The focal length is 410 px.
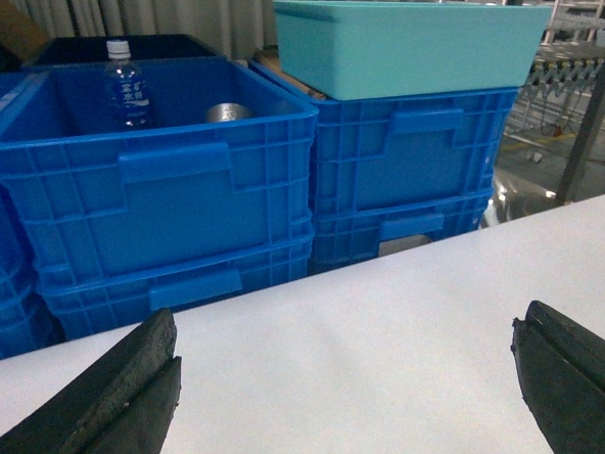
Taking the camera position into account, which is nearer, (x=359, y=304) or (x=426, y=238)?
(x=359, y=304)

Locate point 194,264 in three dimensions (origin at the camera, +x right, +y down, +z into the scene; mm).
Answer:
(-120, 42, 465)

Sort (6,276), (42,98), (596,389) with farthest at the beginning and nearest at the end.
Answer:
(42,98) > (6,276) > (596,389)

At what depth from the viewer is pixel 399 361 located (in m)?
0.410

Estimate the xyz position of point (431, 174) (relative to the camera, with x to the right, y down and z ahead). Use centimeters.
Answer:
(18.8, -7.7, 59.4)

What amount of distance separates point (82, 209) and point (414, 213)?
1.416ft

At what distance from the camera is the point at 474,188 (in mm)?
635

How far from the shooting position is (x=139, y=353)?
0.265 feet

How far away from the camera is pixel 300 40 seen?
53.7cm

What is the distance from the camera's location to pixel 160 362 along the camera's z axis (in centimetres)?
9.0

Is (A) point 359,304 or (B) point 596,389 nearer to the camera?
(B) point 596,389

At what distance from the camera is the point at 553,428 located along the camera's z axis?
0.083 m

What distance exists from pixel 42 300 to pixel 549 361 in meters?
0.498

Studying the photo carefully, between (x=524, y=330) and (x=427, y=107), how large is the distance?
48.5 cm

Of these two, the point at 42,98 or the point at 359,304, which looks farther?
the point at 42,98

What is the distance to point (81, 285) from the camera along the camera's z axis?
0.432 metres

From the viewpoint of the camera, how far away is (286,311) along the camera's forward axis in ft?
1.554

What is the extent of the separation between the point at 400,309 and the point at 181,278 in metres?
0.254

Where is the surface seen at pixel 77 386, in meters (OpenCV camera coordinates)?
(-0.040, 0.028, 0.073)

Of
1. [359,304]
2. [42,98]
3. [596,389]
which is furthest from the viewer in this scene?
[42,98]

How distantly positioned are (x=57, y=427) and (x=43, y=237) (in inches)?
15.76

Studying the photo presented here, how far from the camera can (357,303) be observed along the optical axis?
1.594 ft

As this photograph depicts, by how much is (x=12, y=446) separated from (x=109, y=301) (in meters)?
0.426
